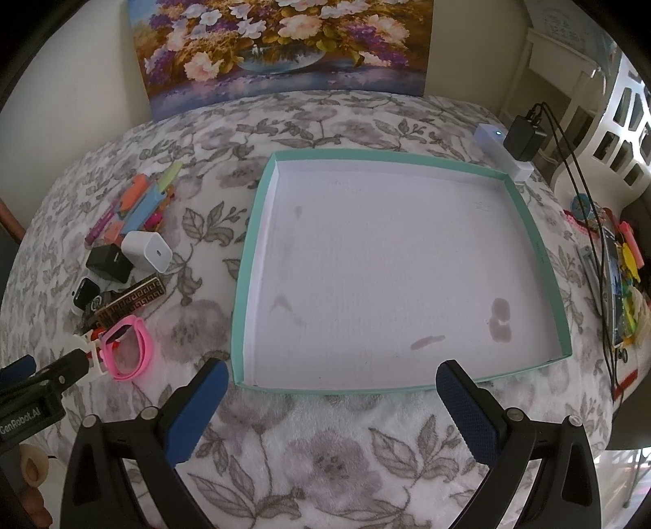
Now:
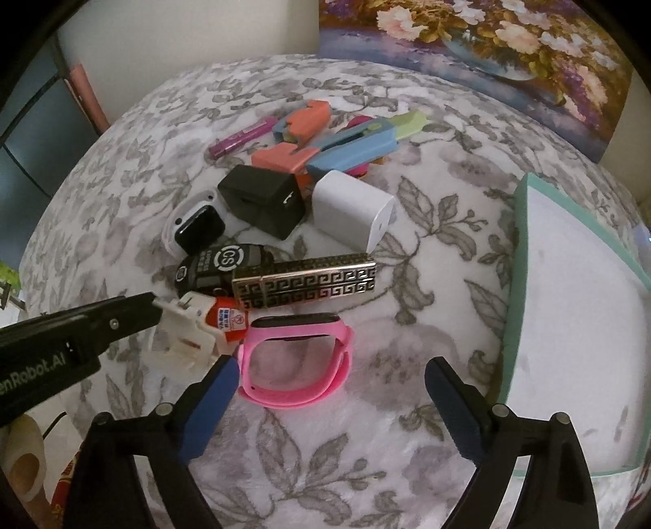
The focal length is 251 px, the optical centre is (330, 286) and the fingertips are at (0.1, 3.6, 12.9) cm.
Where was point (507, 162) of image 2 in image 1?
[278, 148]
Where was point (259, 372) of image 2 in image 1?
[125, 363]
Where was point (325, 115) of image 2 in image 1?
[142, 185]
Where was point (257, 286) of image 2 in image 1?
[105, 313]
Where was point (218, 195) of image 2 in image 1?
[89, 270]
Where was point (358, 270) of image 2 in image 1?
[148, 285]
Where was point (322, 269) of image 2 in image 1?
[130, 292]
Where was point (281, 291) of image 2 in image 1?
[117, 312]
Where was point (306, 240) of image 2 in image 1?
[135, 278]
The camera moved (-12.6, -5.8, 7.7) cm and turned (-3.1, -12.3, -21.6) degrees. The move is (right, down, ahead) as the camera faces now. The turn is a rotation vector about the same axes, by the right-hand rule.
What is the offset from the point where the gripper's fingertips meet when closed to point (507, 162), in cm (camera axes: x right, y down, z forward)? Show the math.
Match in image 1: (278, 148)
Lens distortion: too large to triangulate
Depth ≈ 19.8 cm
Right of the camera ≈ 19.5 cm
Down from the camera ≈ -13.7 cm
From the fingertips = (right, down, depth) - fingertips = (19.5, -13.7, 19.8) - (0.1, 3.6, 12.9) = (19.4, -17.3, 6.9) cm
Between the fingers? no
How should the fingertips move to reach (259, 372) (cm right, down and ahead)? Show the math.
Match in image 1: (125, 363)
Lens distortion: too large to triangulate
Depth ≈ 13.8 cm
Right of the camera ≈ -4.2 cm
Down from the camera ≈ 5.1 cm
From the fingertips = (right, down, depth) - fingertips = (-4.2, 5.1, 13.8) - (0.1, 3.6, 12.9) = (-4.3, 1.5, 0.9) cm
Between the fingers? maybe
